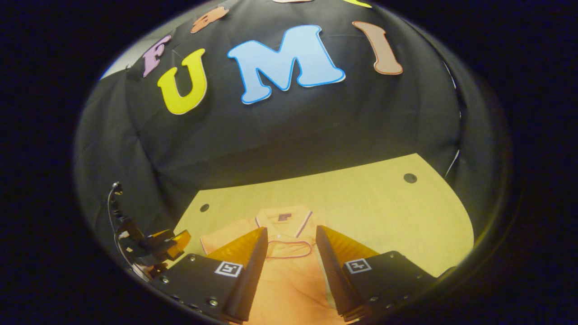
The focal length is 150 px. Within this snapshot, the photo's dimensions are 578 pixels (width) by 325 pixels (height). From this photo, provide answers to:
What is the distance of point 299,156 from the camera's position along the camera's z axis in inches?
21.40

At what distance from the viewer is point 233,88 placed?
418 mm

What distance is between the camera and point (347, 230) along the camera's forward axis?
0.312 m

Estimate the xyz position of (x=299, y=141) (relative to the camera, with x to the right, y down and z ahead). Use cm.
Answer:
(3.6, -10.0, 50.8)

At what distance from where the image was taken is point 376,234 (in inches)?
10.65

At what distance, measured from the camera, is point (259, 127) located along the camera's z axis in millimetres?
490

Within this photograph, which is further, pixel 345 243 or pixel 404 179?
pixel 404 179

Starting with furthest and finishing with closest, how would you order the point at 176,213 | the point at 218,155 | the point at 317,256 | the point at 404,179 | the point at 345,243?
the point at 176,213 → the point at 218,155 → the point at 404,179 → the point at 317,256 → the point at 345,243

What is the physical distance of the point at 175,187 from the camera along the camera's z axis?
2.228 feet

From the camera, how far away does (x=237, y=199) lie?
545 mm

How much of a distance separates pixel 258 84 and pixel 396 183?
596mm

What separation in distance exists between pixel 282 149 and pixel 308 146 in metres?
0.096

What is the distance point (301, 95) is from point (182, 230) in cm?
72.6

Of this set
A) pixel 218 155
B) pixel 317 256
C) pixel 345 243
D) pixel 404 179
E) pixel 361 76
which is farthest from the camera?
pixel 218 155

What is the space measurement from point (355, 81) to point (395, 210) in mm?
461

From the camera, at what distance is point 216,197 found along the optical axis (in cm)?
58.5

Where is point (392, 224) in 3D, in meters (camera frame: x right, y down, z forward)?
(0.262, 0.169, 0.273)

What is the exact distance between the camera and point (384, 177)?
43.3cm

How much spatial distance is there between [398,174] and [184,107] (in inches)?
35.75

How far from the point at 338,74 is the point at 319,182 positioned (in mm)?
435

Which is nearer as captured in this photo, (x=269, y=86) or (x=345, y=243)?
(x=345, y=243)

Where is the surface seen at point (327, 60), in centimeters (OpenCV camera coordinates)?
(11.9, -37.7, 32.8)

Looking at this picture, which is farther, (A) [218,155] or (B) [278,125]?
(A) [218,155]
